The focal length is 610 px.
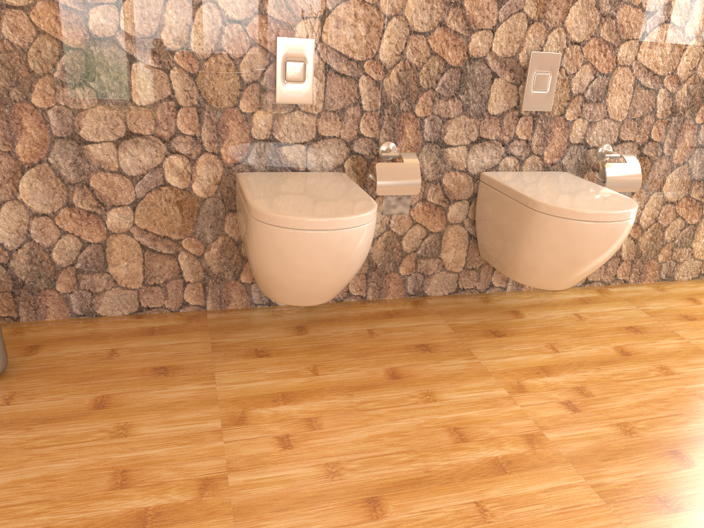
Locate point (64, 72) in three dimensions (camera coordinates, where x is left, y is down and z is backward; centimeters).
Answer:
(83, -55, -175)

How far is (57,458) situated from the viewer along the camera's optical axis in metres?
1.43

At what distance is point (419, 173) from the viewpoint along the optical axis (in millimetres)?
2013

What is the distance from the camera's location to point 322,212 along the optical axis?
164cm

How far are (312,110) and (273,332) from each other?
75 cm

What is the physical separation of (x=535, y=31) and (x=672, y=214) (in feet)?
3.39

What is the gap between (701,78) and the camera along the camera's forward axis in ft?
7.66

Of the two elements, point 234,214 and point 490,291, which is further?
point 490,291

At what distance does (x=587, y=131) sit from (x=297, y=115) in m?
1.11

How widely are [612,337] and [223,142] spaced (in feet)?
4.96

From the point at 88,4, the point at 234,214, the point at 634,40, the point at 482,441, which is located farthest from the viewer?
the point at 634,40

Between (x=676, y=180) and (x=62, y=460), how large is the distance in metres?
2.40

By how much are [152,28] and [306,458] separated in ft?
4.20

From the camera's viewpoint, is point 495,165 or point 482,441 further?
point 495,165

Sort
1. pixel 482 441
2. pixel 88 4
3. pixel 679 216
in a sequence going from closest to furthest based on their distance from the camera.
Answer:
pixel 482 441
pixel 88 4
pixel 679 216

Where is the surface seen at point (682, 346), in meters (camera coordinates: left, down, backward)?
(-1.17, 0.29, -2.15)

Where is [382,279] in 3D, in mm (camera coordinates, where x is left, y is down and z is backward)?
(-115, 58, -2289)

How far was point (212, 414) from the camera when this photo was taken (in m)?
1.62

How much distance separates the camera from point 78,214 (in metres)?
1.91

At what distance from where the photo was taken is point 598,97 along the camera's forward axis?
2247 millimetres

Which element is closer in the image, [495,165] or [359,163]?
[359,163]

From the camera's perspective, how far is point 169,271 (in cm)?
205

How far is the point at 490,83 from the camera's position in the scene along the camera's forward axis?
2.11 meters
